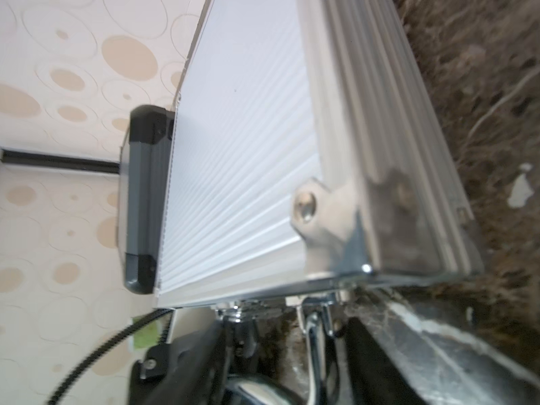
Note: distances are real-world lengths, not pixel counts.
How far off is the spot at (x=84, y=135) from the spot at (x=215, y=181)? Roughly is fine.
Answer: Approx. 0.82 m
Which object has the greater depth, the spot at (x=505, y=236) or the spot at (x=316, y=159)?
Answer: The spot at (x=505, y=236)
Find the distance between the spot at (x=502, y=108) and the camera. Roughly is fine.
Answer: Approx. 0.08 m
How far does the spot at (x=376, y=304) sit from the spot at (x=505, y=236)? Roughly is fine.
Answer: Approx. 0.07 m
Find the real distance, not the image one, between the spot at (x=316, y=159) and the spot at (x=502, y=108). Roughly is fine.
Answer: Approx. 0.09 m
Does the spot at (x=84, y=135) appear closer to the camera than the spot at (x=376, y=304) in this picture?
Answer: No
